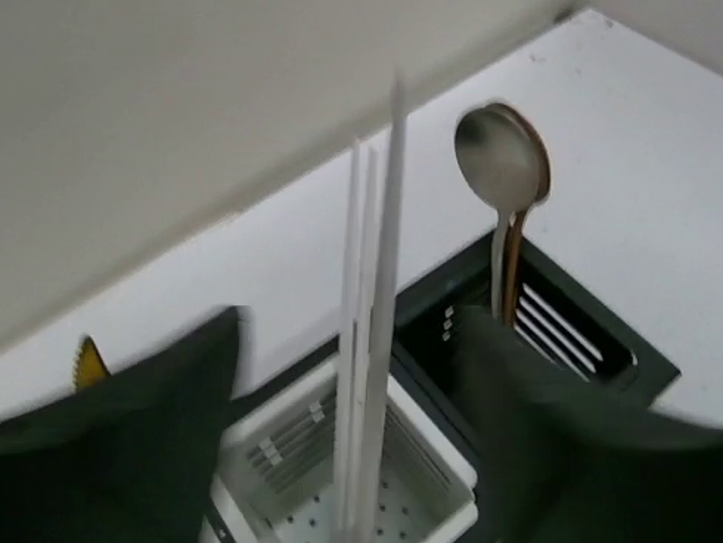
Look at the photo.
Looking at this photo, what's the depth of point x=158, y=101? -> 14.5 inches.
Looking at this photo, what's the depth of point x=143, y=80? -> 13.8 inches.
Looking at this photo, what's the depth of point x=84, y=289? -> 17.0 inches.
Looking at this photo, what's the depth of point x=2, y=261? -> 14.6 inches.
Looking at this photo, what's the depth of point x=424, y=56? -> 20.2 inches.
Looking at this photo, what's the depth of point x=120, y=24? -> 12.6 inches.
